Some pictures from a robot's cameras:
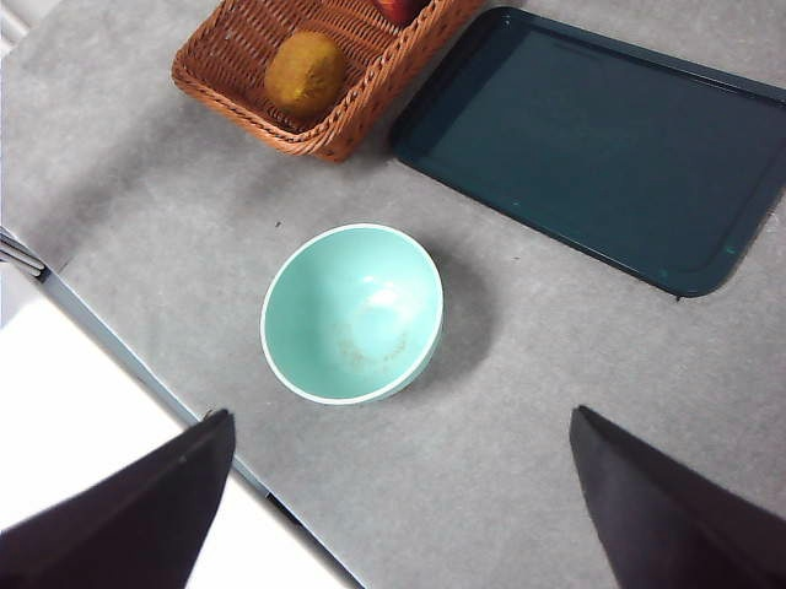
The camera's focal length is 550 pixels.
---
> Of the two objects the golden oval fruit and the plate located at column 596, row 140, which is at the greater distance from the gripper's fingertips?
The golden oval fruit
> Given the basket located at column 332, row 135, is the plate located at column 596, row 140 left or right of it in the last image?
Right
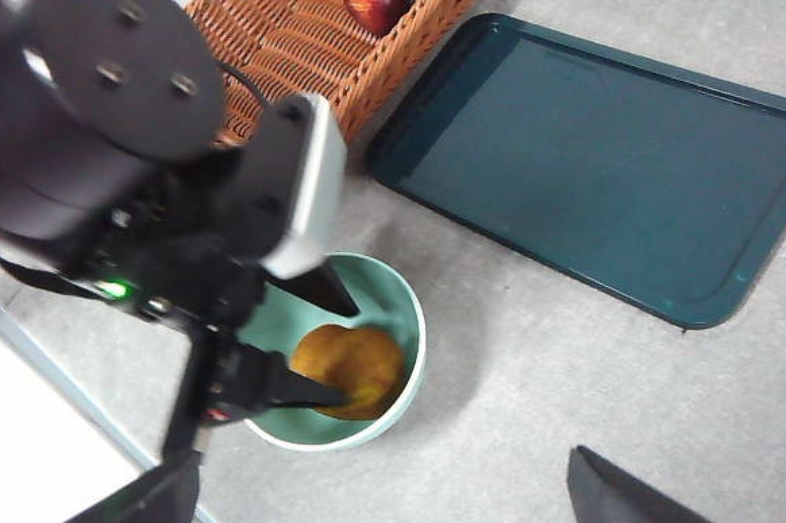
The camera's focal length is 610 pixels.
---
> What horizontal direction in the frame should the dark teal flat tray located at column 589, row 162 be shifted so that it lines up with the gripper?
Left
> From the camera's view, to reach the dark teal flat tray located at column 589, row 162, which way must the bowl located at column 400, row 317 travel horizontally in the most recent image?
Right
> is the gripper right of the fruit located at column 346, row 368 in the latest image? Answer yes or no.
Yes
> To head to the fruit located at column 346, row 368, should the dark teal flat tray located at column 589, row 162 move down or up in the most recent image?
Down
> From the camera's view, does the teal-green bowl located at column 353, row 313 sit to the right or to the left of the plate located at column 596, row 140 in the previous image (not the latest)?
Left
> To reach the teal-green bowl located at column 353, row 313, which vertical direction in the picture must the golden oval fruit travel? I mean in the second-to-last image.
Down
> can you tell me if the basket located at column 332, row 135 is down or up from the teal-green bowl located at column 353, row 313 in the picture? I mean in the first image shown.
Up
